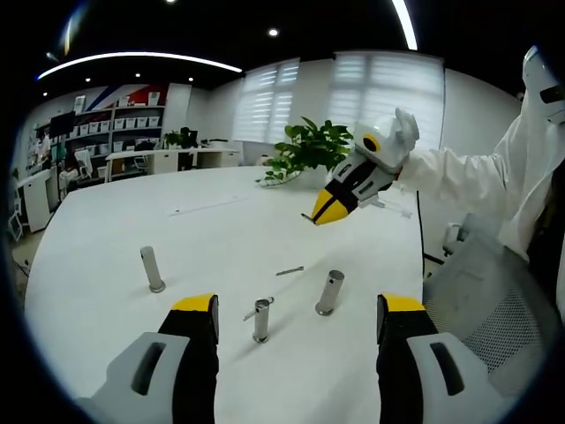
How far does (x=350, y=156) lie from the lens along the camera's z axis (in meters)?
0.270

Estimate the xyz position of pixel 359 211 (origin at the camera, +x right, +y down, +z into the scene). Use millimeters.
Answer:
(256, -17, 702)

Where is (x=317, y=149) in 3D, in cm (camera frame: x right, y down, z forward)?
(10.8, -30.9, 83.2)

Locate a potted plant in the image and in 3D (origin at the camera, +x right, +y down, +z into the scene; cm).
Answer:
(306,153), at (5.8, -29.0, 83.2)

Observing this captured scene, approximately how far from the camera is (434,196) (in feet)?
0.845

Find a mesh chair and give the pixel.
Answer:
(494,292)

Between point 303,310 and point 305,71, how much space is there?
11.052ft

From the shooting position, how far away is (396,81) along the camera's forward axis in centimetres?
170.8

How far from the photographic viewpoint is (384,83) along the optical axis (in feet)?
5.956

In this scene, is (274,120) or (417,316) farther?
(274,120)

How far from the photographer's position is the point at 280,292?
0.255 meters

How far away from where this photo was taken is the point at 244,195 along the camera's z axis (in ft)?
2.161

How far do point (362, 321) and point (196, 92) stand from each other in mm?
5824

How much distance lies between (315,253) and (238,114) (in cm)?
411.1

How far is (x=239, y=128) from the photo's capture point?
3575mm

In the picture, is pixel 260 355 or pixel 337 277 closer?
pixel 260 355

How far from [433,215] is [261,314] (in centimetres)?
237.7

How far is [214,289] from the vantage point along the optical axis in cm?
23.3

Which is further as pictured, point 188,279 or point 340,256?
point 340,256
